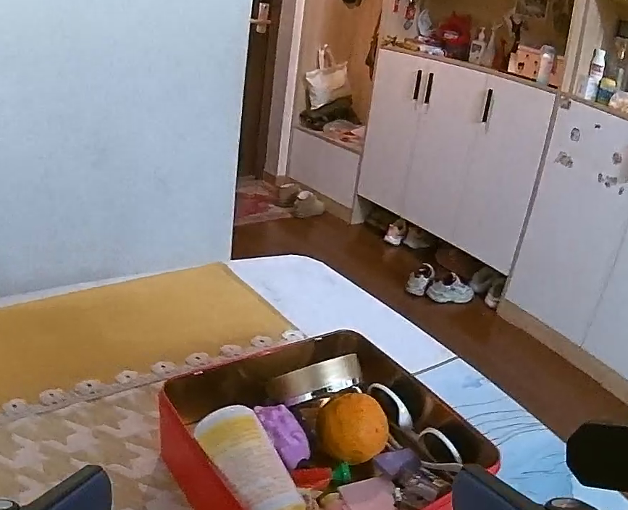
Question: Is it the spot at column 217, row 223 or the spot at column 76, row 206 that's closer to the camera?
Answer: the spot at column 76, row 206

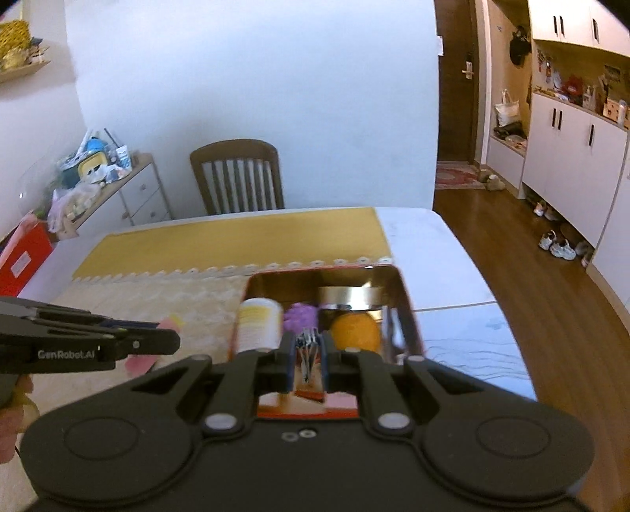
Question: Is it the spot at column 443, row 51 or the spot at column 407, row 215 that's closer to the camera?
Answer: the spot at column 407, row 215

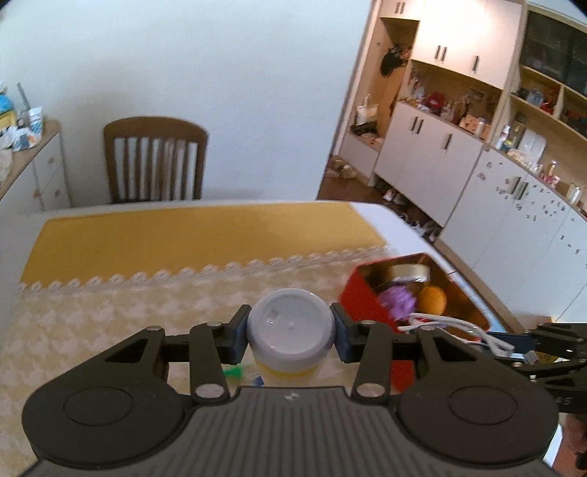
Question: Is it the spot at column 133, row 240 or the spot at column 289, row 240 that's closer to the camera?
Answer: the spot at column 133, row 240

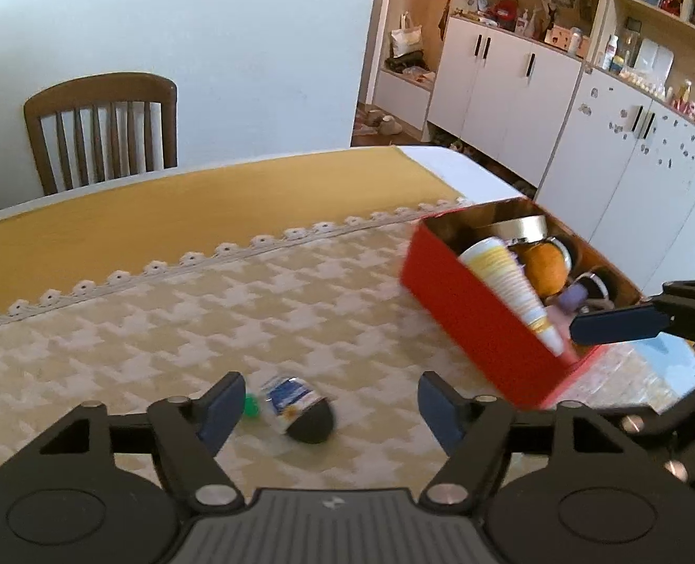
Question: Is it the spot at column 572, row 204 or the spot at column 168, row 173 that's closer to the camera?
Answer: the spot at column 168, row 173

